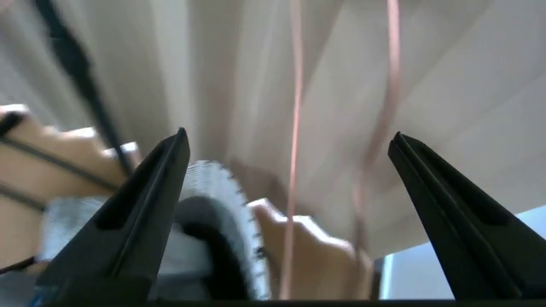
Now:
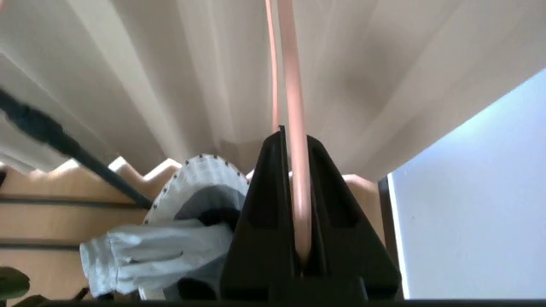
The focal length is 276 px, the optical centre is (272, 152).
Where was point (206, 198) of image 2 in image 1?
[197, 208]
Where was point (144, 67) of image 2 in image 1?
[191, 55]
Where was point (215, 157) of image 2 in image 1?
[222, 167]
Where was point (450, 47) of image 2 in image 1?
[493, 136]
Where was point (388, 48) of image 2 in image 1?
[430, 116]
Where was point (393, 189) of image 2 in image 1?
[389, 273]
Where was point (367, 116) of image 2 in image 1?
[386, 182]
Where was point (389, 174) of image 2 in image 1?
[388, 256]
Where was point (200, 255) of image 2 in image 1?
[170, 262]
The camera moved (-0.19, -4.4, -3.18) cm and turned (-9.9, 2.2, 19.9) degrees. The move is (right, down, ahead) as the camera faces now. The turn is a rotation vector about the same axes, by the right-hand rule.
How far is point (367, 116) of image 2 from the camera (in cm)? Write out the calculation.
Same point in image 1: (386, 182)
Lens distortion: small
With the camera's turn undone = (386, 182) rotated by (9.9, -2.2, -19.9) degrees = (370, 97)
Disparity in y = 97 - 116 = -19 px
Pixels from centre = 97 - 152 = -55 px
Depth = (focal length * move down - pixels from centre * move ahead) / disparity = (276 * (-4.4) - (-55) * (-3.18)) / (-19) = (-1214.4 - 174.9) / (-19) = -1389.3 / (-19) = 73.1 cm
